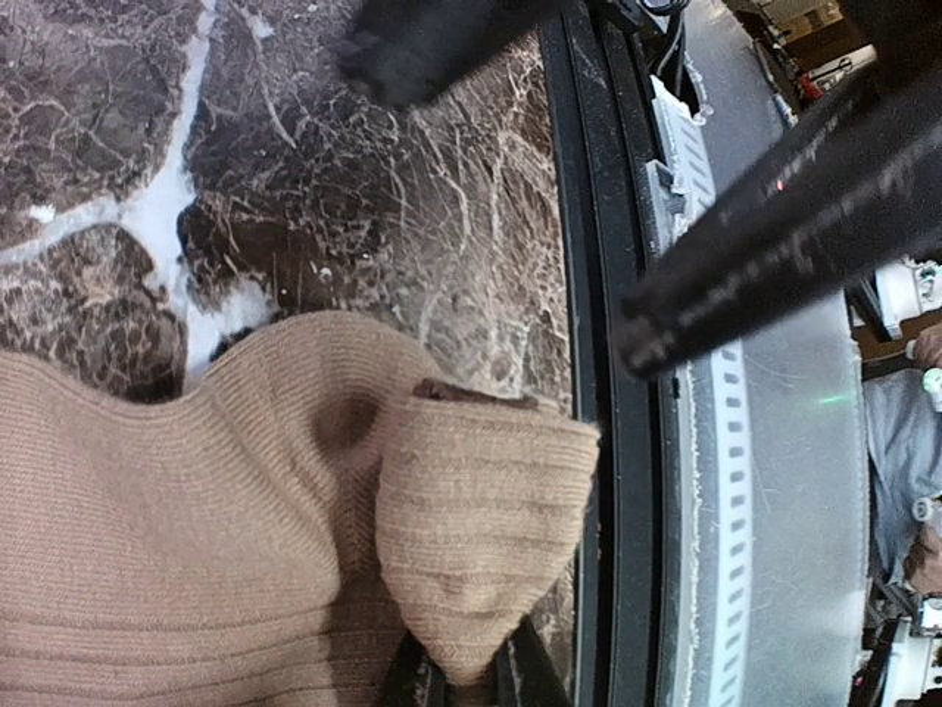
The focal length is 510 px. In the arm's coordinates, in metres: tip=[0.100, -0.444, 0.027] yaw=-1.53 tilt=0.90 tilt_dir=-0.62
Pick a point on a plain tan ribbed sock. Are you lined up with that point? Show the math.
Plain tan ribbed sock: at (192, 563)
Going straight down, the gripper lands at: (436, 611)
Error right in the image ≈ -0.053 m
Error up in the image ≈ 0.014 m
Image right, in the arm's axes = (cos(yaw), sin(yaw)) = (cos(-1.53), sin(-1.53)) = (0.041, -0.999)
Image up, in the arm's axes = (-sin(yaw), cos(yaw)) = (0.999, 0.041)
Move = error right × image right + error up × image up = -0.053 × (0.041, -0.999) + 0.014 × (0.999, 0.041) = (0.012, 0.054) m
Goal = tip + move = (0.100, -0.444) + (0.012, 0.054) = (0.112, -0.390) m
Length of the move = √(0.012² + 0.054²) = 0.055 m
Lined up (within 0.02 m)? 0.055 ≥ 0.02, so no
